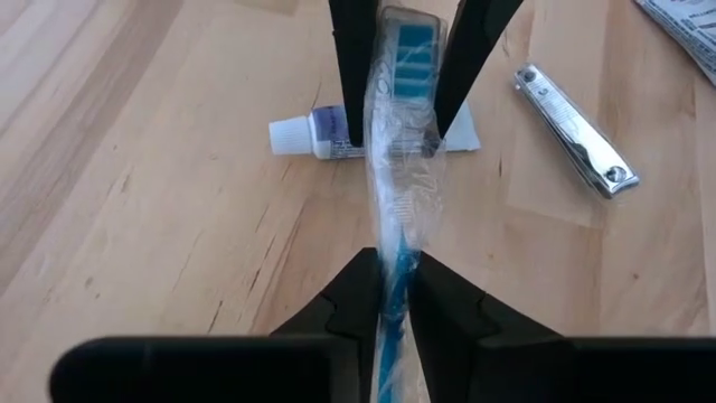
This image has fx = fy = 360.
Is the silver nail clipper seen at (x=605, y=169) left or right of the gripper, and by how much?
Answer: right 10.2 cm
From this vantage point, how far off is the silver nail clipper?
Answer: 16.5 cm
